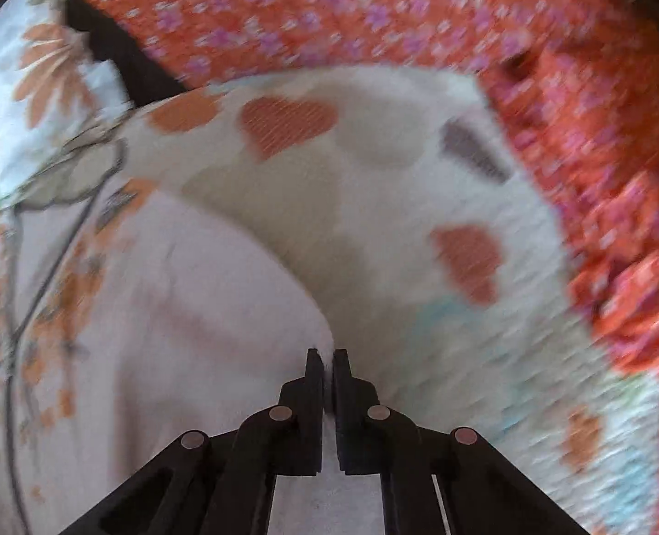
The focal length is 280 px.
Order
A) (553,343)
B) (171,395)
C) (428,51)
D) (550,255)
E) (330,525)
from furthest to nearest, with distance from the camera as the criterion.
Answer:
(428,51), (550,255), (553,343), (171,395), (330,525)

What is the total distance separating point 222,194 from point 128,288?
0.089 m

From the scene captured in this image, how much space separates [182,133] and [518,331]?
311mm

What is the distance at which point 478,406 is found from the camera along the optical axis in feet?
0.433

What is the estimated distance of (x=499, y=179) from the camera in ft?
0.683

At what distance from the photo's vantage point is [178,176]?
18.6cm

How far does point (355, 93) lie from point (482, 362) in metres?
0.259

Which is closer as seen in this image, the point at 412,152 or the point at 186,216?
the point at 186,216

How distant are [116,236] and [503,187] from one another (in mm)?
311

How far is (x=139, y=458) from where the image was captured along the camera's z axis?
105mm

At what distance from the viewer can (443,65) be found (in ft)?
0.987

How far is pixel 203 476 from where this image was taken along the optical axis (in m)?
0.053

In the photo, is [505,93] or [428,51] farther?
[428,51]

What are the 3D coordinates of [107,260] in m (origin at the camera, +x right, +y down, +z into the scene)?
(-0.155, -0.007, 0.153)

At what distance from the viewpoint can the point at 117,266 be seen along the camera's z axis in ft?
0.498

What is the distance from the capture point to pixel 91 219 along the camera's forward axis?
167mm

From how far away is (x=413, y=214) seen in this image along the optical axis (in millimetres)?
184

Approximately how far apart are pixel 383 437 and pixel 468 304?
11.8 cm

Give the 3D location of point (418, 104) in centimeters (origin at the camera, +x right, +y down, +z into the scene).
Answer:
(9.2, -16.9, 24.6)

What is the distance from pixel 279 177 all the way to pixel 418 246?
104mm

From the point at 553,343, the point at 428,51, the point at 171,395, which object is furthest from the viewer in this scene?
the point at 428,51

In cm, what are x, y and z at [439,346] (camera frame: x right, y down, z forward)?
(6.3, 4.4, 14.8)

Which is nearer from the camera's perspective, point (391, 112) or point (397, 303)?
point (397, 303)
